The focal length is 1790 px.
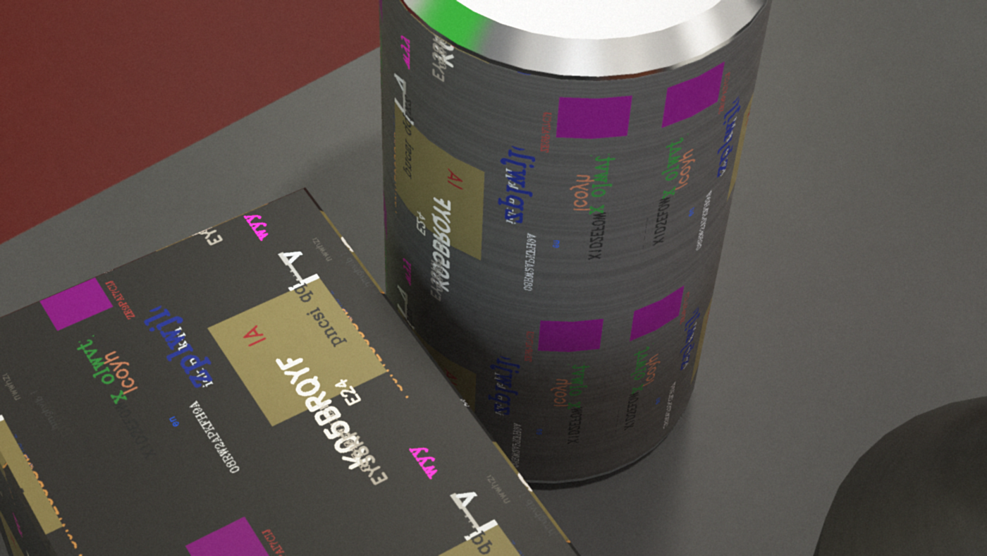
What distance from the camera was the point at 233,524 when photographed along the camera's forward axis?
0.270m

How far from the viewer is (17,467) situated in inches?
10.84

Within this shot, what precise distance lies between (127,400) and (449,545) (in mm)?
57

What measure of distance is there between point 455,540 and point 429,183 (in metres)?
0.068

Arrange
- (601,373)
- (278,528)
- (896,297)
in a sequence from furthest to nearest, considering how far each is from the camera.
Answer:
1. (896,297)
2. (601,373)
3. (278,528)

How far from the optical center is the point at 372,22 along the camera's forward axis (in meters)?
1.379

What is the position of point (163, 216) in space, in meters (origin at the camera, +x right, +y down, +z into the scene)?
(-0.075, -0.014, 0.409)

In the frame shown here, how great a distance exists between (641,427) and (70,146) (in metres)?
0.995

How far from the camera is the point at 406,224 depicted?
1.066 feet

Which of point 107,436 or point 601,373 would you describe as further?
point 601,373

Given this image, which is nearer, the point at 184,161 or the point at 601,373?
the point at 601,373

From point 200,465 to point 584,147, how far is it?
7.8cm

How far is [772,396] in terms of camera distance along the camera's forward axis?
383 millimetres

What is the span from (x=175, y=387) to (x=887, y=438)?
0.368 ft

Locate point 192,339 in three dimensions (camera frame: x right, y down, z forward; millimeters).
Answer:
(-49, 10, 292)

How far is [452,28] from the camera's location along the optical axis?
10.96 inches

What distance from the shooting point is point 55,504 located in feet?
0.890

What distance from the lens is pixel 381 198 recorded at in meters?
0.415

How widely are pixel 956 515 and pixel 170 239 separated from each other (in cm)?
23.3

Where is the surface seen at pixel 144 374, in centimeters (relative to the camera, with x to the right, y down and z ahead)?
(-5.6, 1.5, 28.7)

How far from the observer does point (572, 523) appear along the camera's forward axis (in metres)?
0.361

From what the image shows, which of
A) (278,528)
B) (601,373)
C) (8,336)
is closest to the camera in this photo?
(278,528)

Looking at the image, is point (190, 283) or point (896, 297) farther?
point (896, 297)
